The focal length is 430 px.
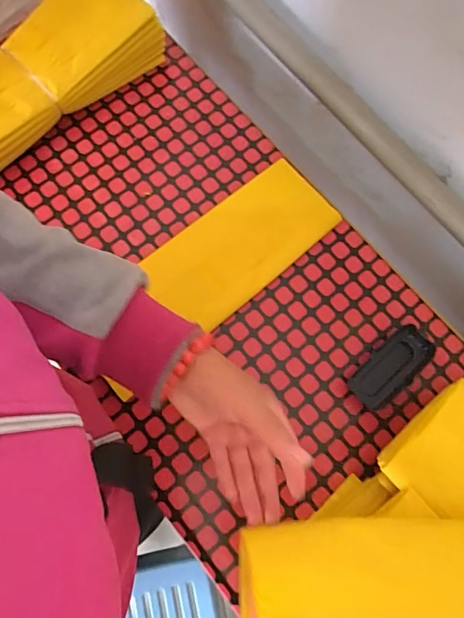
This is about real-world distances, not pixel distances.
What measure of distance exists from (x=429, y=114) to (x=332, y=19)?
62.9 centimetres

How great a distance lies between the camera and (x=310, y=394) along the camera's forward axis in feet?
1.685

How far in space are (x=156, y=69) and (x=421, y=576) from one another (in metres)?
0.677

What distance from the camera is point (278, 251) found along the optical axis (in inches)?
21.87

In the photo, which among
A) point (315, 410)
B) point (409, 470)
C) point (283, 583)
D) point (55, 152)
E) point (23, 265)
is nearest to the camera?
point (283, 583)

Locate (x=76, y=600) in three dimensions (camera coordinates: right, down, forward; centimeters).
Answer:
(-7.6, 14.3, 21.0)

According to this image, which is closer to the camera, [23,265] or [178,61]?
[23,265]

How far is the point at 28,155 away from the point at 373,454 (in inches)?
22.96

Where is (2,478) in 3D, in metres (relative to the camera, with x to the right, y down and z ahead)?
(-0.103, 0.076, 0.192)

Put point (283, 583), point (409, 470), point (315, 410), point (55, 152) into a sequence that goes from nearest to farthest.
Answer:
point (283, 583) < point (409, 470) < point (315, 410) < point (55, 152)

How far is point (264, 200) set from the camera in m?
0.576

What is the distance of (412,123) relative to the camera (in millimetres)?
554

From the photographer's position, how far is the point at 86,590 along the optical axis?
0.711ft

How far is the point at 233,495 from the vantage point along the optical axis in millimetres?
363

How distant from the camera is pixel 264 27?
57.0cm

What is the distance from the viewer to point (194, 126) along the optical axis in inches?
23.70

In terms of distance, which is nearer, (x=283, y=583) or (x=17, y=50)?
(x=283, y=583)

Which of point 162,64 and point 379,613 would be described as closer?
point 379,613

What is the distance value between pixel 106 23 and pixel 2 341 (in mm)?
553

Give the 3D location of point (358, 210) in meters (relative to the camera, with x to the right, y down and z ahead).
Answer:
(0.225, -0.174, 0.759)

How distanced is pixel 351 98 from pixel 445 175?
0.163 metres

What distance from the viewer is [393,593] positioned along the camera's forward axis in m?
0.282

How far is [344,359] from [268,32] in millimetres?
446
